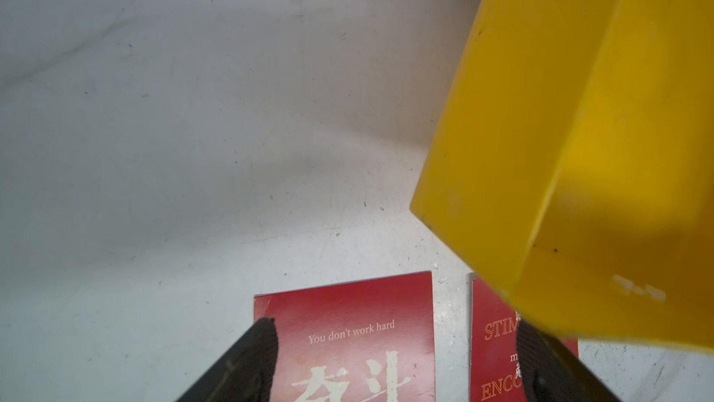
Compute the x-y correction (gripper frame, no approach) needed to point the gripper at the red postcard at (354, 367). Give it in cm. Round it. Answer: 2 cm to the left, 8 cm down
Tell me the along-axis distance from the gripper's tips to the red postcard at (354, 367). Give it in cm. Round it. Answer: 3 cm
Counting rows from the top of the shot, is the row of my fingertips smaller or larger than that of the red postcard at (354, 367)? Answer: smaller
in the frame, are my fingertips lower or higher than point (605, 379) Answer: higher
